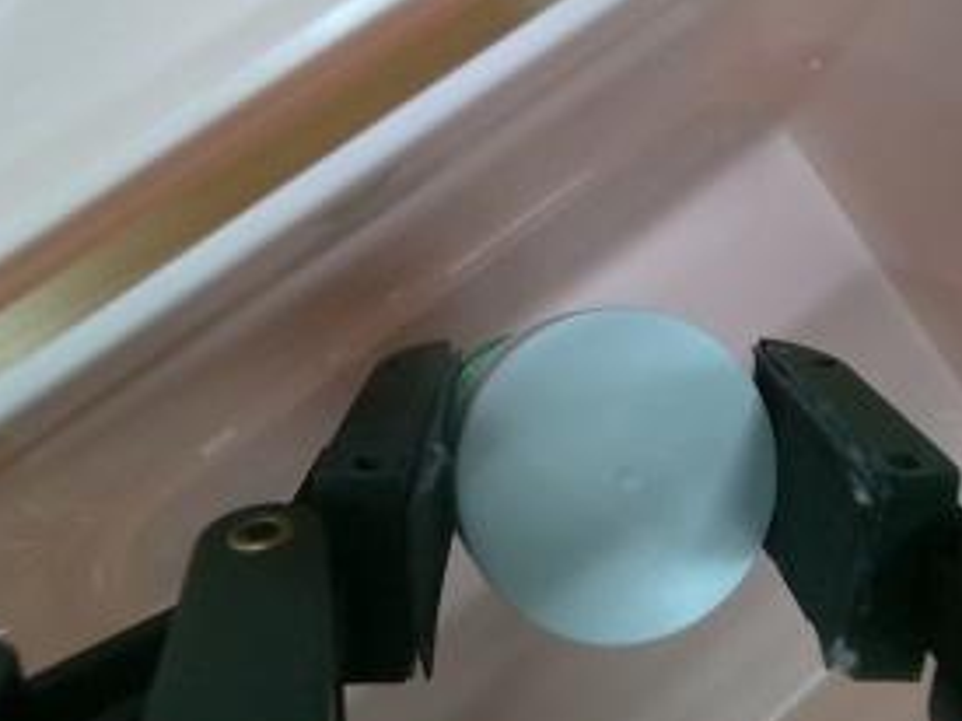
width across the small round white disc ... 0.034m.
